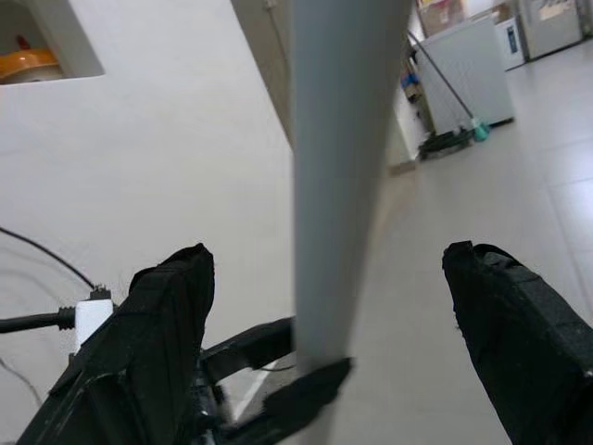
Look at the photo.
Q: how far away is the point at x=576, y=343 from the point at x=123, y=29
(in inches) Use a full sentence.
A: The distance separating the point at x=123, y=29 and the point at x=576, y=343 is roughly 38.3 inches.
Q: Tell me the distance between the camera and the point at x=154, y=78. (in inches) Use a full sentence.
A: From the look of it, the point at x=154, y=78 is 33.6 inches from the camera.
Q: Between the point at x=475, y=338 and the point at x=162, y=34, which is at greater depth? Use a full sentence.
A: Between the point at x=475, y=338 and the point at x=162, y=34, the greater distance from the camera belongs to the point at x=162, y=34.
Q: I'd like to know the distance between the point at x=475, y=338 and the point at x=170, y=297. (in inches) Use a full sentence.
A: Taking depth into account, the point at x=475, y=338 and the point at x=170, y=297 are 2.8 inches apart.
